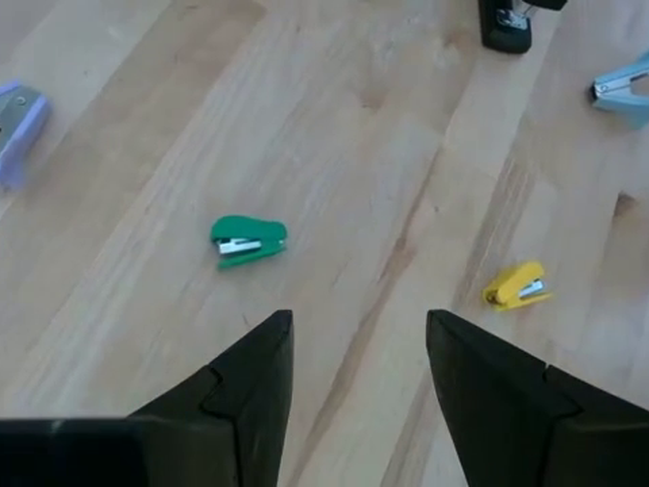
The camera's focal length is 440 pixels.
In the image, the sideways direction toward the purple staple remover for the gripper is left.
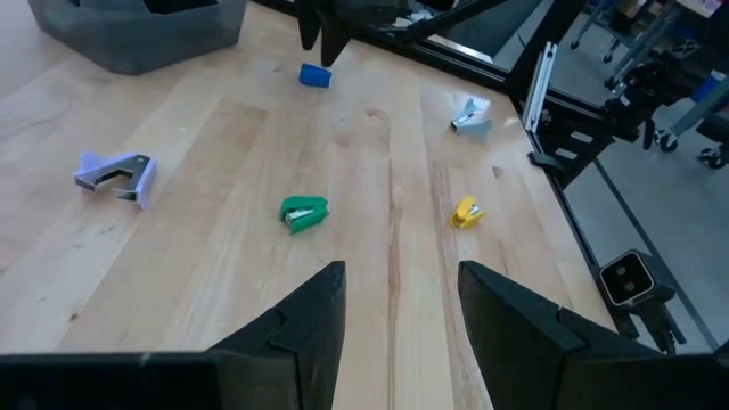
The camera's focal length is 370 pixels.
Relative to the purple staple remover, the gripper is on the right.
